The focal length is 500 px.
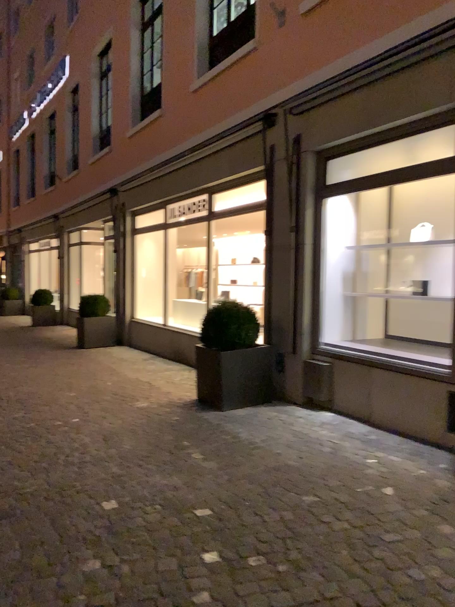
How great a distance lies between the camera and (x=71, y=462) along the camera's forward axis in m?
3.64

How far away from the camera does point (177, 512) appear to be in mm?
2818

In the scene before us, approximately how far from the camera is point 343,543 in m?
2.44

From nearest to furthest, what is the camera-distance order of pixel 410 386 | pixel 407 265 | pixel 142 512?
pixel 142 512 → pixel 410 386 → pixel 407 265

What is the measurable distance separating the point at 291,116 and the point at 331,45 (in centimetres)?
71

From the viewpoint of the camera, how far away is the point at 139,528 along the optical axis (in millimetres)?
2645

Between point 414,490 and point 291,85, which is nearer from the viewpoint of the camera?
point 414,490

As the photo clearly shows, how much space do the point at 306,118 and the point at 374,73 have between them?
948 mm

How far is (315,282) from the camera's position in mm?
4965

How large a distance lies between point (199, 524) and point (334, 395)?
2.40 meters

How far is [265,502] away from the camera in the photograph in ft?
9.54

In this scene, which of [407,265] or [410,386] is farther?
[407,265]

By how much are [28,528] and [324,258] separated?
11.2ft

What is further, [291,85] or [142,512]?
[291,85]

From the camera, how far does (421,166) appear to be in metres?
3.93

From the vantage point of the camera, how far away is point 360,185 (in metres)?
4.43

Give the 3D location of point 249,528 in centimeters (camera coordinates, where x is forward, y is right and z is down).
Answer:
(261, 12, 120)

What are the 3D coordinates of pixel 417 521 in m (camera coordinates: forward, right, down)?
(2.62, 0.99, 1.17)

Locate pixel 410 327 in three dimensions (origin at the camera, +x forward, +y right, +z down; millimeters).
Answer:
(4574, 1670, 276)

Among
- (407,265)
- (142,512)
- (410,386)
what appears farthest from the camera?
(407,265)

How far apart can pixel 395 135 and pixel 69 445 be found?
11.9 feet

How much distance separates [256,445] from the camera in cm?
392

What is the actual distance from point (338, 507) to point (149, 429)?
2.05 m
